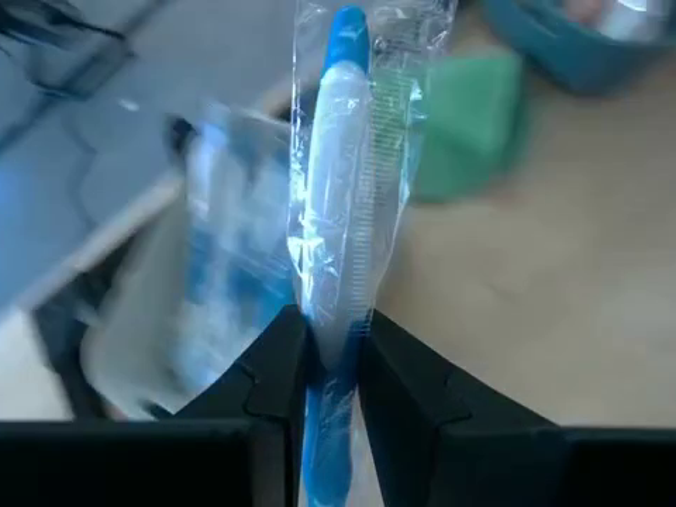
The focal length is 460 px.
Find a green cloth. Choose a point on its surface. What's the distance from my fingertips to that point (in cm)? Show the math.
Where the fingertips would meet: at (330, 337), depth ≈ 11.0 cm
Green cloth: at (475, 83), depth ≈ 30.7 cm
Forward = object depth − fingertip depth = 30.7 − 11.0 = 19.7 cm
Right of the fingertips ≈ 11.6 cm
Down from the fingertips ≈ -13.7 cm
Total distance = √(forward² + right² + down²) = √(19.7² + 11.6² + (-13.7)²) = 26.7 cm
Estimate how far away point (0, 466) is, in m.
0.035
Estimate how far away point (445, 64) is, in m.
0.319
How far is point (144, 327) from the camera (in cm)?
31.0
